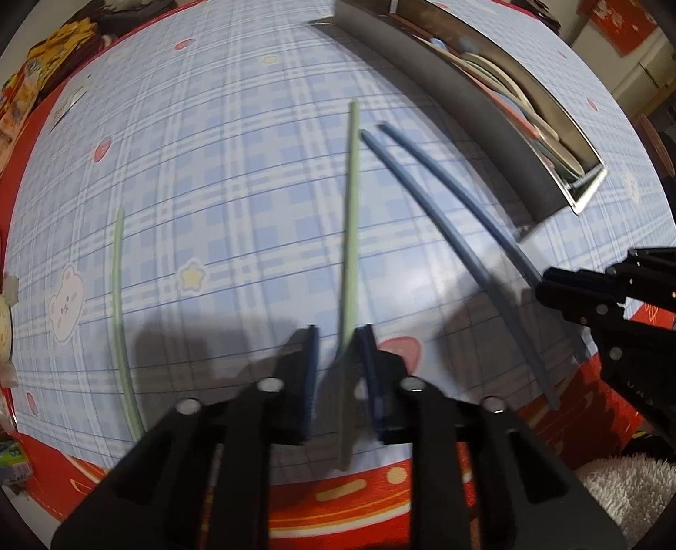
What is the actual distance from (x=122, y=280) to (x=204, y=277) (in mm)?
65

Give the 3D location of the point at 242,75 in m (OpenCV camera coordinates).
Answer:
(-0.080, -0.165, 0.166)

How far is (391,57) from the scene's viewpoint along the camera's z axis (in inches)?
6.54

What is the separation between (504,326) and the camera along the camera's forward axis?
0.132m

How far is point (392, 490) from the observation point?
113 mm

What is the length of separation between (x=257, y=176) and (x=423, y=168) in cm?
10.0

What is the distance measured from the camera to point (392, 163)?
0.148m

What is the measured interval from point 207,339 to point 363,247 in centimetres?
9.6

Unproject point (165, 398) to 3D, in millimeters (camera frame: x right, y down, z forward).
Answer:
(-100, 72, 119)

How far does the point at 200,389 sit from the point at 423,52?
25.6 cm

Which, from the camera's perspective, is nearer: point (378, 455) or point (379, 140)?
point (378, 455)

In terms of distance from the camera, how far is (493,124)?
0.129 meters

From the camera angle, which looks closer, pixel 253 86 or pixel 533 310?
pixel 533 310

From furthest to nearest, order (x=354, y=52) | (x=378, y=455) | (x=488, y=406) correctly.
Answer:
1. (x=354, y=52)
2. (x=378, y=455)
3. (x=488, y=406)

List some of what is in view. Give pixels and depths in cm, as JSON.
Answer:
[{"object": "green chopstick", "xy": [351, 217], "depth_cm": 14.2}]

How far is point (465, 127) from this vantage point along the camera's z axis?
156mm

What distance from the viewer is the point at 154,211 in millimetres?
141

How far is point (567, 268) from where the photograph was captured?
140 mm
